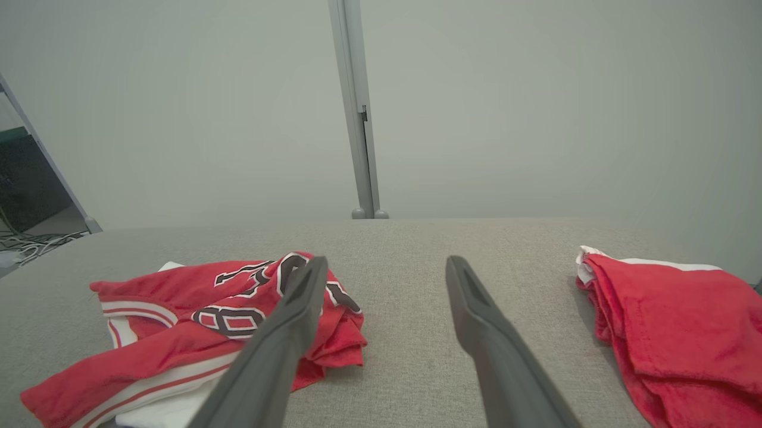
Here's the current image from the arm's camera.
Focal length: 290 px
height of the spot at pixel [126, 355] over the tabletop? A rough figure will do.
about 5 cm
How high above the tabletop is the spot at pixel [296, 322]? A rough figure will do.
about 16 cm
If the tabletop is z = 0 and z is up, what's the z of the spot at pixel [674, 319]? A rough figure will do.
about 3 cm
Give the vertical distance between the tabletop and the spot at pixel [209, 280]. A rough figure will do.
about 6 cm
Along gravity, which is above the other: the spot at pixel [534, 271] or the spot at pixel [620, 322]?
the spot at pixel [620, 322]
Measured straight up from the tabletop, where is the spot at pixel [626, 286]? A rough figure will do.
about 4 cm
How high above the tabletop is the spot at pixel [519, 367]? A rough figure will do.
about 15 cm
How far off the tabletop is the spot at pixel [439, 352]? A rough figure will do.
about 0 cm
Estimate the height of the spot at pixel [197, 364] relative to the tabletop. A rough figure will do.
about 4 cm
